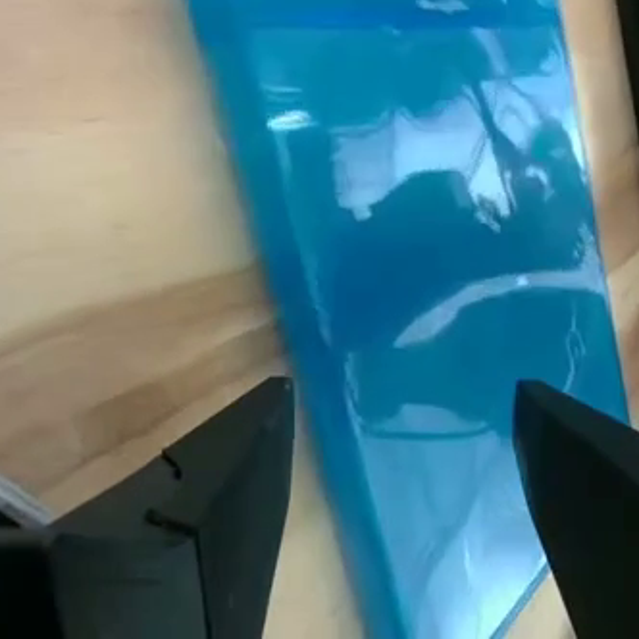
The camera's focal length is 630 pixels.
Getting the TCP in line with the blue case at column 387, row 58 takes 0.002 m to the left and 0.058 m up.
Measured along the approach axis, the fingertips are short of the blue case by 0.055 m.
